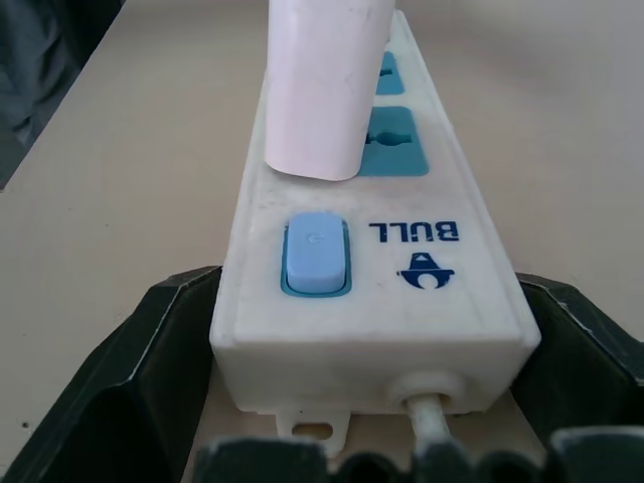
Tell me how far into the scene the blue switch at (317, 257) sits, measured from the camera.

about 74 mm

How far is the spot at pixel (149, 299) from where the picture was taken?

about 73 mm

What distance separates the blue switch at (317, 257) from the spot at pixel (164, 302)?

about 29 mm

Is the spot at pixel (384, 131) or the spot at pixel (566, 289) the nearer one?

the spot at pixel (566, 289)

